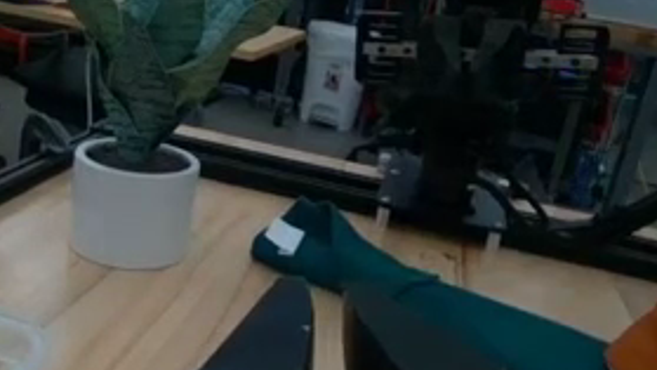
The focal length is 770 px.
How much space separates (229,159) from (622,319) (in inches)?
16.76

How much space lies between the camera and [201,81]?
0.550 meters

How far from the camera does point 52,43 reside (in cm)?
329.0

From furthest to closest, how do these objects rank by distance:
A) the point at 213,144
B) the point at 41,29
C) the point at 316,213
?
the point at 41,29 > the point at 213,144 > the point at 316,213

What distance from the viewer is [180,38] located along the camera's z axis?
0.550 m

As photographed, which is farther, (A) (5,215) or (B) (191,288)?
(A) (5,215)

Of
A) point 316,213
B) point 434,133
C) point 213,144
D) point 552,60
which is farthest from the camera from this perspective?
point 213,144

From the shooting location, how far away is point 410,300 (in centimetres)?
56.1

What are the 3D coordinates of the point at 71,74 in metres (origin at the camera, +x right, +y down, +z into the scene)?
(-0.991, -0.427, 2.865)

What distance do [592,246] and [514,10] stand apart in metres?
0.283

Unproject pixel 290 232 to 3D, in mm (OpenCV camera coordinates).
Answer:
(-32, 38, 623)

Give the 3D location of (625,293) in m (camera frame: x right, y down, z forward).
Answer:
(0.268, 0.099, 0.717)

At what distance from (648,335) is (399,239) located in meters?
0.259

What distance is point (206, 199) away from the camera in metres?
0.746

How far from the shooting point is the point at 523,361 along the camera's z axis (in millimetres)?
523

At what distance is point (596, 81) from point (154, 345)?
37.1cm

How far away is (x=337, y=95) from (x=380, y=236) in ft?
14.915

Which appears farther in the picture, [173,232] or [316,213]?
[316,213]

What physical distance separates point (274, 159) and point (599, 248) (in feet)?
1.139

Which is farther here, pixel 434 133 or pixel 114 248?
pixel 434 133

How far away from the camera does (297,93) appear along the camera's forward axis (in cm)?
555.5

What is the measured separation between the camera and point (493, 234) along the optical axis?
761 millimetres

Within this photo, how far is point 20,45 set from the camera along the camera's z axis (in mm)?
3420
